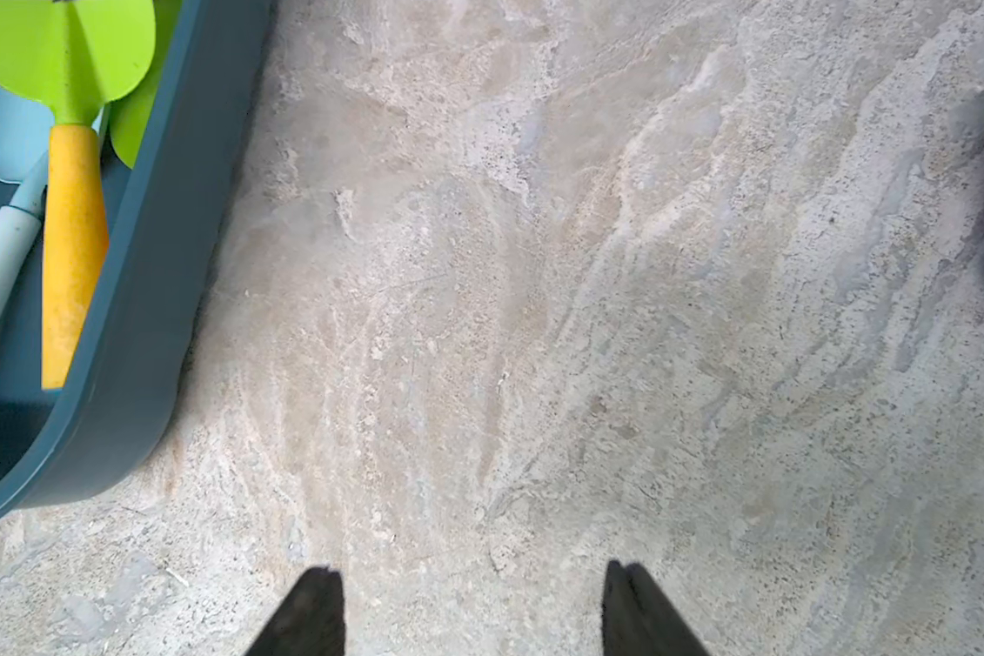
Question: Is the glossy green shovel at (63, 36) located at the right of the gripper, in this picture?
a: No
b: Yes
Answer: a

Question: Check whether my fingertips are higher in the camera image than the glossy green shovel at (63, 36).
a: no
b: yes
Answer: a

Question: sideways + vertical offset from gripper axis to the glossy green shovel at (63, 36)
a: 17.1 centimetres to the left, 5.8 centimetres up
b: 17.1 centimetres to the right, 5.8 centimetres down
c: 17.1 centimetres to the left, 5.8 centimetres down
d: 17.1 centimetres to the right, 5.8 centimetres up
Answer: a

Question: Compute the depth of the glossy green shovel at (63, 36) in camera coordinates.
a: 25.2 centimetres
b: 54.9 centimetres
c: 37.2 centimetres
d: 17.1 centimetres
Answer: a

